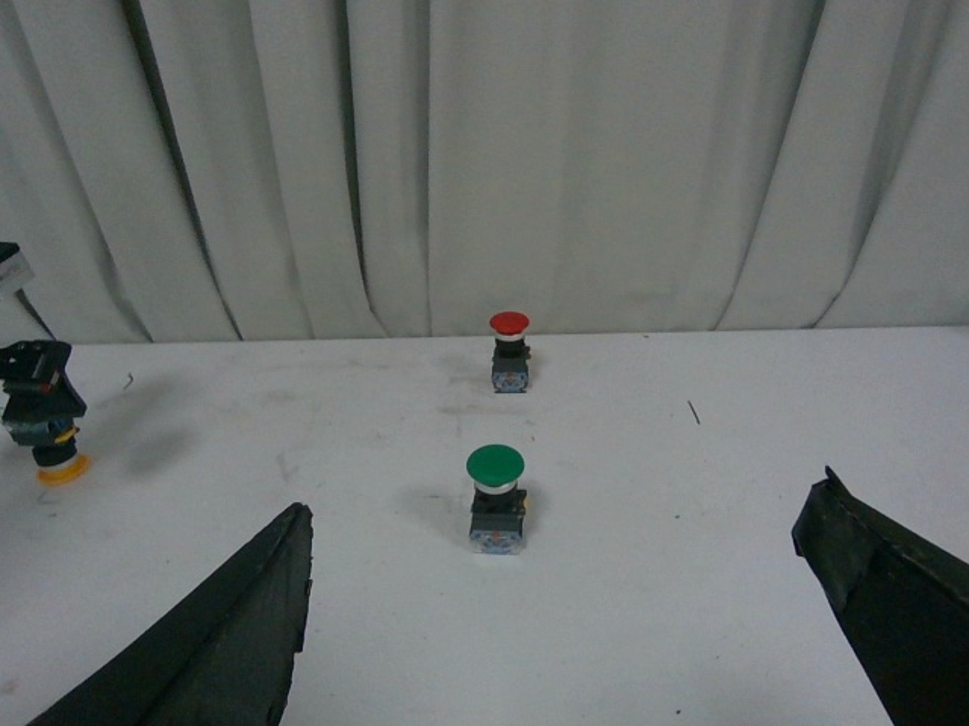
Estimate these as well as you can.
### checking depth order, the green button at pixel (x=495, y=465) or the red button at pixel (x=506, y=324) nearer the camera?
green button

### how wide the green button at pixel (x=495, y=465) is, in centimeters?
3.7

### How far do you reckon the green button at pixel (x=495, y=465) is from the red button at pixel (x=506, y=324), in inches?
8.2

